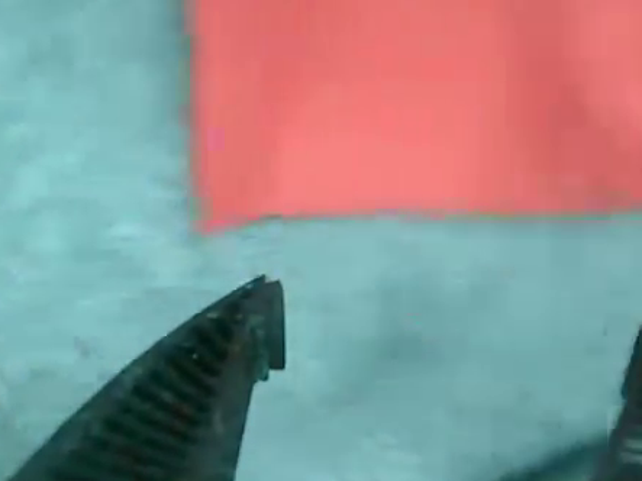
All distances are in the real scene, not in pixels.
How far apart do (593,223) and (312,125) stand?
0.081 m

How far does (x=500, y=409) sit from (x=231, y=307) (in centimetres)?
12.0

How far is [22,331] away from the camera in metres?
0.184

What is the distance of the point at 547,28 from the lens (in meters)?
0.153

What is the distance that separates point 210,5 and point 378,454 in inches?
5.68

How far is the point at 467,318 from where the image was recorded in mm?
190

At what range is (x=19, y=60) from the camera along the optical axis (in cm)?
15.0

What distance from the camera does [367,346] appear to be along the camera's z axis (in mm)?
193

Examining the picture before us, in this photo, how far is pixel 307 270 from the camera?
18.0 centimetres

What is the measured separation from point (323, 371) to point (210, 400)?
10.0 centimetres

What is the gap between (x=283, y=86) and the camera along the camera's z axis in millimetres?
156

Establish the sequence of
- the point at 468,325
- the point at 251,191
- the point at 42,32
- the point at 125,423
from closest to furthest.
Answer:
the point at 125,423, the point at 42,32, the point at 251,191, the point at 468,325

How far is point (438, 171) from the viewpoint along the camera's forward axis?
0.169m

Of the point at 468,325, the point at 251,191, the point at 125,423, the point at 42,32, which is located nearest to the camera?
the point at 125,423

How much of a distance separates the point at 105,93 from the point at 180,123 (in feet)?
0.061

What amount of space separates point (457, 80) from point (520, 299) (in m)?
0.067

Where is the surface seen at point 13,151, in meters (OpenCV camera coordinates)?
(-0.075, -0.022, 0.160)

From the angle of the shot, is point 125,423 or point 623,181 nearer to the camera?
point 125,423

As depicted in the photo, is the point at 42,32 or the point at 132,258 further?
the point at 132,258

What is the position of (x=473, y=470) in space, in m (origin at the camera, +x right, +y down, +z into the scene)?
(0.049, 0.074, 0.218)

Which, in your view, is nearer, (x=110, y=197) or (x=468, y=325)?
(x=110, y=197)

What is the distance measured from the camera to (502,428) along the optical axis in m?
0.210

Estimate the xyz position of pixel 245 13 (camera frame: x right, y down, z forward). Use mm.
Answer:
(-17, -52, 148)
